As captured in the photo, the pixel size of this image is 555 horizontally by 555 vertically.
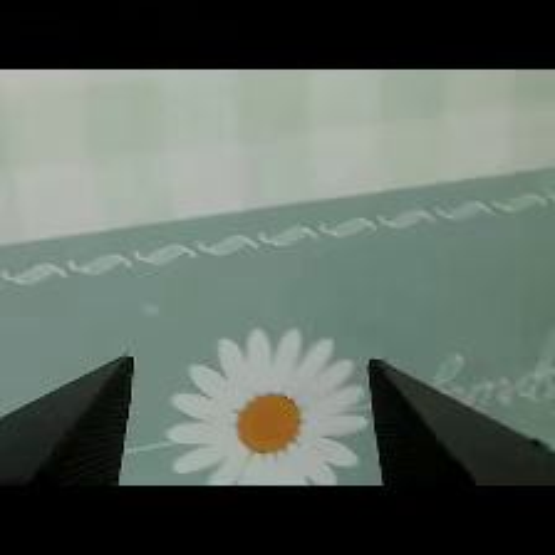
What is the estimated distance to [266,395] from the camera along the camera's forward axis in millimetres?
348

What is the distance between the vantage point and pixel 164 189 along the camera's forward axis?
320mm

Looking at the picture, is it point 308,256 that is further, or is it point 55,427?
point 308,256

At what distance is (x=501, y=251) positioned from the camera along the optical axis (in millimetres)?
356

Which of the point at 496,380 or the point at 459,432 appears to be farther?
the point at 496,380

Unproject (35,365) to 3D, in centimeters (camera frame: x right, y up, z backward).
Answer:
(-12.1, -4.3, -32.4)

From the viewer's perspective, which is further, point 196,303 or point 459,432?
point 196,303

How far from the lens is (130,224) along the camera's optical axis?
32.0 cm

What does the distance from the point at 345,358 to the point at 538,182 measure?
154 mm

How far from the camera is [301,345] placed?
0.347 metres

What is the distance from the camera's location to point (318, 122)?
1.065 ft

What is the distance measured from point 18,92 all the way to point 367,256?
206 mm

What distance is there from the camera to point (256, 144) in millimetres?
322

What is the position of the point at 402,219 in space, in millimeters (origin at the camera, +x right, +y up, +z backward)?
(83, 39, -343)

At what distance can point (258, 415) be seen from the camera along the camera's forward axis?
0.349 m

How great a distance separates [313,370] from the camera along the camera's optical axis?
350 mm

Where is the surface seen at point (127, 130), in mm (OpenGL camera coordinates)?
(-69, 82, -311)

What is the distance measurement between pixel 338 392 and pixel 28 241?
0.637 feet

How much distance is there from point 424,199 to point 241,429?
17.1cm

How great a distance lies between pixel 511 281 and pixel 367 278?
0.091 metres

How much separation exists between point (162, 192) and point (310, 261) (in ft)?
0.300
